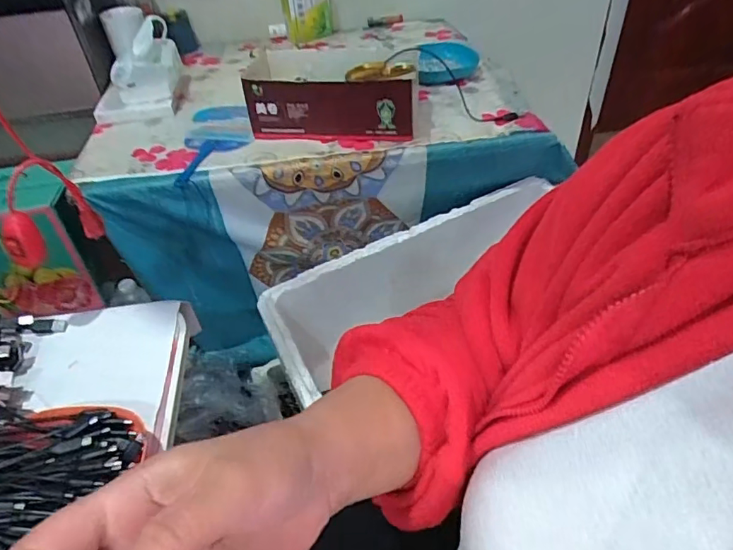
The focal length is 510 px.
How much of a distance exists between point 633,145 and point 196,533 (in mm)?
257

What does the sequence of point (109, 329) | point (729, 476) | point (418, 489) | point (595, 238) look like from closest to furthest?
point (729, 476) → point (595, 238) → point (418, 489) → point (109, 329)

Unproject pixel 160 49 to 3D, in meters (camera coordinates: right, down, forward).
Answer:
(-0.351, -0.384, 0.874)

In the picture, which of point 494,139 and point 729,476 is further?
point 494,139

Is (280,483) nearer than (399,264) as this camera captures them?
Yes

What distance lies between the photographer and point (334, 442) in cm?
24.8

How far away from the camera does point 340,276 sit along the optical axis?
2.542 feet

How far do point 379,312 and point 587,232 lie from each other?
611mm

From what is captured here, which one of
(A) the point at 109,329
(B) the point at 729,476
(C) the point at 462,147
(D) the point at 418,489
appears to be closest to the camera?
(B) the point at 729,476

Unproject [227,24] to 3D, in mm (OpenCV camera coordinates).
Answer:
(-322, -579, 1184)

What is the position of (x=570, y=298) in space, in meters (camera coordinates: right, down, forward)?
(0.102, 0.012, 0.258)

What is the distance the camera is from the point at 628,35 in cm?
150.3

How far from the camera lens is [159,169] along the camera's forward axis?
2.448ft

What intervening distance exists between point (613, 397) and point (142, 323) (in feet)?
1.531

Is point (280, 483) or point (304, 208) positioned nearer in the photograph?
point (280, 483)

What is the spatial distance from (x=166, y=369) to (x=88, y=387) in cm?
7.6

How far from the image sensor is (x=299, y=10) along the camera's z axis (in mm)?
1062

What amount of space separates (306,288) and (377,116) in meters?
0.274

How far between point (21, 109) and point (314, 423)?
0.848 m

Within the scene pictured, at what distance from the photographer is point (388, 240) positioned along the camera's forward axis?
0.793 m

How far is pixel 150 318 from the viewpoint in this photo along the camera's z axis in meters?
0.542

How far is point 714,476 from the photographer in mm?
184

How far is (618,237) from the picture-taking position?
0.787ft
